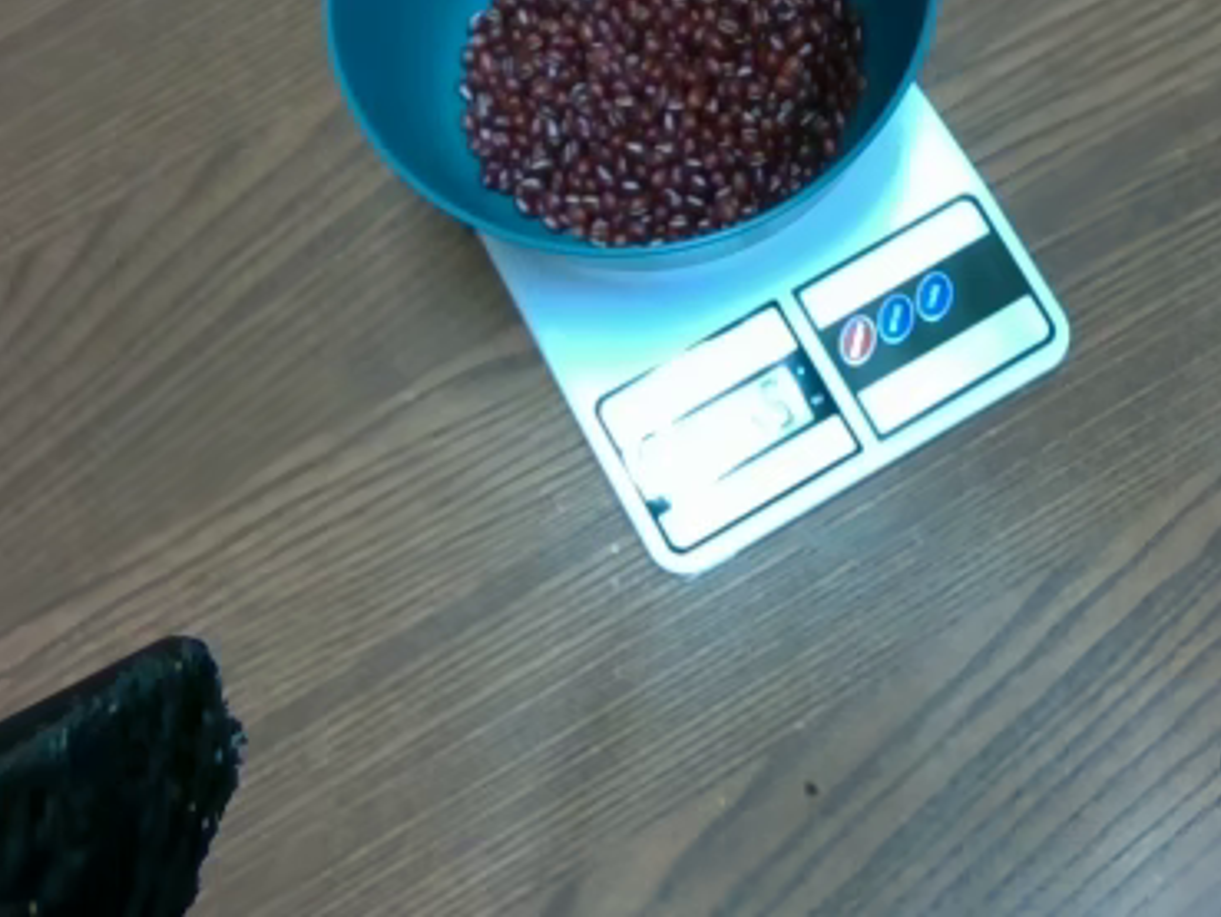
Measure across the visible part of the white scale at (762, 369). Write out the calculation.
Physical size: about 15.1 cm
Edge pixels: (578, 415), (989, 195)
Apparent size = sqrt((989 - 578)^2 + (415 - 195)^2) = 466 px
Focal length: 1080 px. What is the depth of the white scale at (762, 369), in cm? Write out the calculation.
Depth = focal length * physical size / apparent size = 1080 * 15.1 / 466 = 35.0 cm
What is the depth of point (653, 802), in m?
0.327
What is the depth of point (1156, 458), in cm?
34.7
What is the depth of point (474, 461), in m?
0.358
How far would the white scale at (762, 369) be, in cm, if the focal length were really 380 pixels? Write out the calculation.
Depth = focal length * physical size / apparent size = 380 * 15.1 / 466 = 12.3 cm
